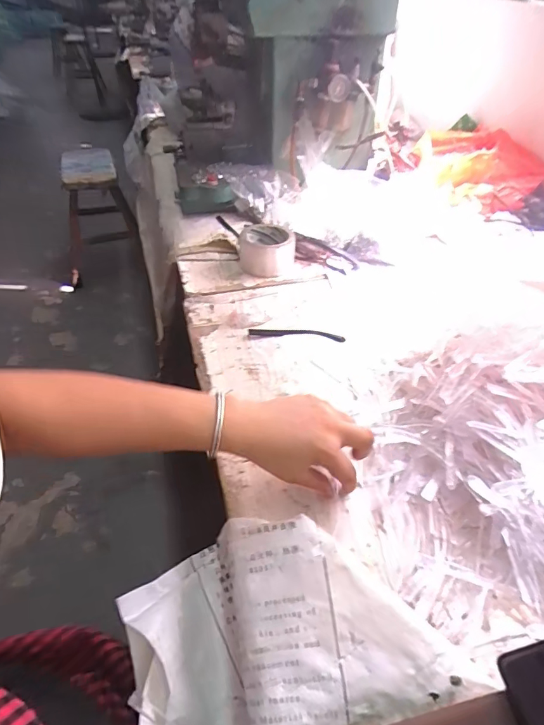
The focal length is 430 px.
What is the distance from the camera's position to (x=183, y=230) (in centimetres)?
96.9

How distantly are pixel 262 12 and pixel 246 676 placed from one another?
3.157ft

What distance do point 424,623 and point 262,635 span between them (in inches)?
5.37

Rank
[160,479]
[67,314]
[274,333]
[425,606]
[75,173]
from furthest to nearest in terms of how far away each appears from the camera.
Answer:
[67,314] → [75,173] → [160,479] → [274,333] → [425,606]

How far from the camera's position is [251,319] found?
2.334 feet

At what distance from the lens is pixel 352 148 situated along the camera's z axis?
0.979 meters

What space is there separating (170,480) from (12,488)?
539mm

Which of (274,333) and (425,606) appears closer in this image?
(425,606)

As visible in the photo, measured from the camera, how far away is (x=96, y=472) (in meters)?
1.585

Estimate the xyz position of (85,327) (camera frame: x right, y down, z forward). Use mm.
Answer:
(-1014, -191, 2318)

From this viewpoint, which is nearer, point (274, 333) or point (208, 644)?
point (208, 644)

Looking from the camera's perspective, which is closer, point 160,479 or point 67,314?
point 160,479

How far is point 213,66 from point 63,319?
175.4cm

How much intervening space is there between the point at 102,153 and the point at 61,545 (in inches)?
75.39

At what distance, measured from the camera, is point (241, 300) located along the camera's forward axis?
76.1 cm

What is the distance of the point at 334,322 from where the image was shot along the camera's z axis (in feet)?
2.296

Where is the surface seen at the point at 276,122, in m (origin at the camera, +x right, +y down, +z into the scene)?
(0.010, -0.625, 1.127)

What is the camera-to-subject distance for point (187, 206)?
1.036 metres

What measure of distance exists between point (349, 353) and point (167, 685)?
0.457 meters

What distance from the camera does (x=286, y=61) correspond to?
0.865 metres

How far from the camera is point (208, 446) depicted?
40.7 centimetres

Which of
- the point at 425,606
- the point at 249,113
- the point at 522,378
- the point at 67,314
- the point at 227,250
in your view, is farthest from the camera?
the point at 67,314

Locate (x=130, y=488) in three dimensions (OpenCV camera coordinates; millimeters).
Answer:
(-520, 462, 1564)
